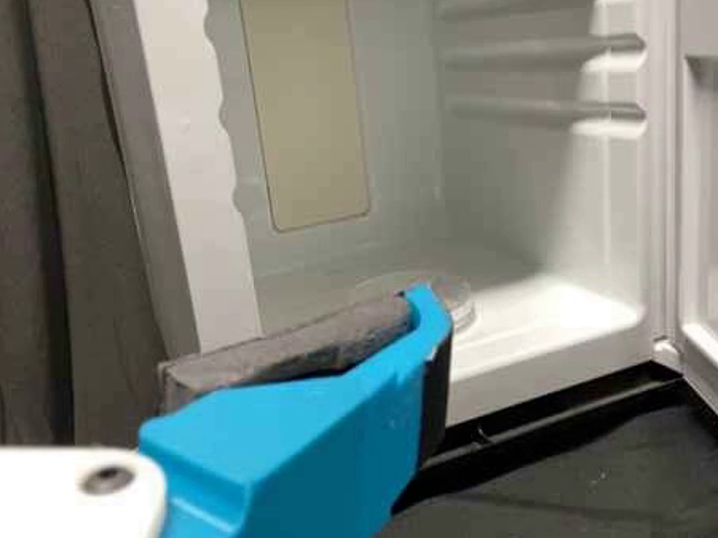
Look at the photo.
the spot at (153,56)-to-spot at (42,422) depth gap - 15 inches.
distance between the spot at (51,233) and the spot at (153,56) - 15 inches.
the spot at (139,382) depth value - 27 inches.
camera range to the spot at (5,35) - 23 inches.
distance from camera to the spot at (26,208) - 25 inches.
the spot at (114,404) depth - 27 inches.
